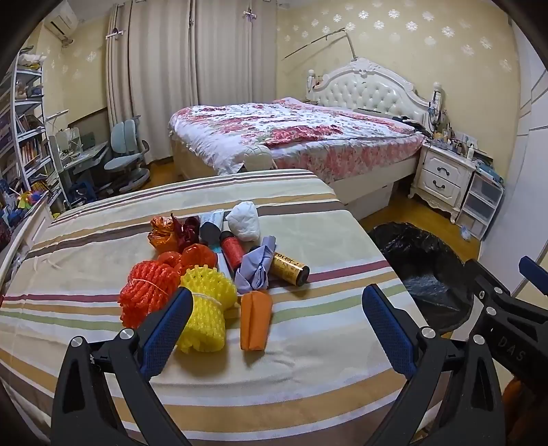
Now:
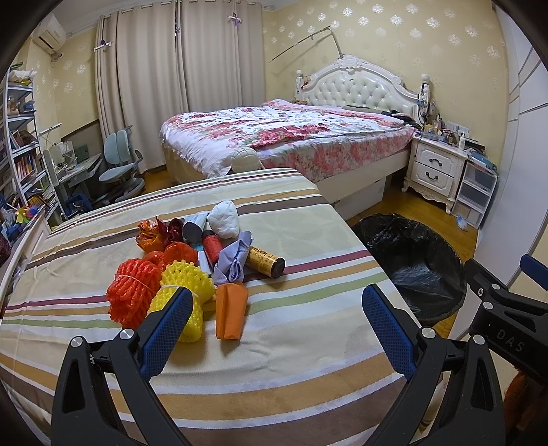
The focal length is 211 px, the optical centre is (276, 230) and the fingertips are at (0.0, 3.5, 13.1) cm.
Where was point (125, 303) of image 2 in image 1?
[141, 311]
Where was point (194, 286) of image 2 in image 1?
[217, 293]
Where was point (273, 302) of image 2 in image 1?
[298, 311]
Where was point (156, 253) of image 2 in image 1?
[172, 254]
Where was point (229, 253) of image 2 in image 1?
[253, 259]
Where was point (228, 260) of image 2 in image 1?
[253, 266]
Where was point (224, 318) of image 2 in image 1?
[250, 328]
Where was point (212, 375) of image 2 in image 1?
[234, 386]
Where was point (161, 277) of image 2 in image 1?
[180, 281]
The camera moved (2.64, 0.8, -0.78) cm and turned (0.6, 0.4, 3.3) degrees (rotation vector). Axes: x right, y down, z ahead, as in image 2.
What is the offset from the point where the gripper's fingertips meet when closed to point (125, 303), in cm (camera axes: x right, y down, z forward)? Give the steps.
Match in image 1: (141, 311)
Lens distortion: too large to triangulate
Depth by eye ≈ 13.8 cm
Right of the camera ≈ -13.0 cm
Down from the camera ≈ 6.2 cm
From the fingertips = (right, down, depth) − fingertips = (-13.0, 6.2, 13.8) − (0.0, 3.5, 13.1) = (-13.0, 2.7, 0.7) cm
Would the fingertips close on that exact spot? no
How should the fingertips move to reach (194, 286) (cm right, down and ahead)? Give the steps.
Match in image 1: (217, 293)
Lens distortion: too large to triangulate
Depth by eye ≈ 17.7 cm
Right of the camera ≈ -7.5 cm
Down from the camera ≈ 5.0 cm
From the fingertips = (right, down, depth) − fingertips = (-7.5, 5.0, 17.7) − (0.0, 3.5, 13.1) = (-7.5, 1.5, 4.6) cm
Would the fingertips close on that exact spot? no
